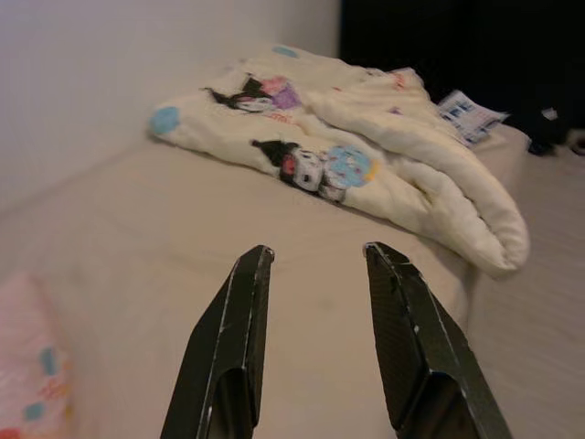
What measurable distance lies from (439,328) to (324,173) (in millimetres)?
674

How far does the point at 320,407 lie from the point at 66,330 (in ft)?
1.183

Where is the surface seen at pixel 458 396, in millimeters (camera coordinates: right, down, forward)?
(28, 31, 65)

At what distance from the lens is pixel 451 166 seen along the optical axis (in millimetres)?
622

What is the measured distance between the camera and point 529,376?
88.8 centimetres

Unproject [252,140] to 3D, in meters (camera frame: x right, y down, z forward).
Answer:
(-0.094, -0.173, 0.827)

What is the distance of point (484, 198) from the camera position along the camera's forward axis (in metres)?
0.579

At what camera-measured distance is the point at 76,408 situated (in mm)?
431

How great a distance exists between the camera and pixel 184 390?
0.065m

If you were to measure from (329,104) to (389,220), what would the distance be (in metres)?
0.333

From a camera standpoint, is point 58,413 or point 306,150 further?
point 306,150

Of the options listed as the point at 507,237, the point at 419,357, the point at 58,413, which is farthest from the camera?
the point at 507,237

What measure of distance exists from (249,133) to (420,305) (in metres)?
0.803

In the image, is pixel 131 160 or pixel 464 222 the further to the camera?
pixel 131 160

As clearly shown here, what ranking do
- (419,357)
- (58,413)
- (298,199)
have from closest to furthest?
1. (419,357)
2. (58,413)
3. (298,199)

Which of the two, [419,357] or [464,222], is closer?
[419,357]

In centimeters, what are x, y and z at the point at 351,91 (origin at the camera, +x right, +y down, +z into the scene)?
(13.6, -30.9, 90.2)

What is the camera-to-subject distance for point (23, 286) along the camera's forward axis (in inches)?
21.13

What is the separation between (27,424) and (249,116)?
723mm

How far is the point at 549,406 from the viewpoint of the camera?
0.843 meters

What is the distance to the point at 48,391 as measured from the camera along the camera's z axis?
0.426m

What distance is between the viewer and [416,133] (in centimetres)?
68.5

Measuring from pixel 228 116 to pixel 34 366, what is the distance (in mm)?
659
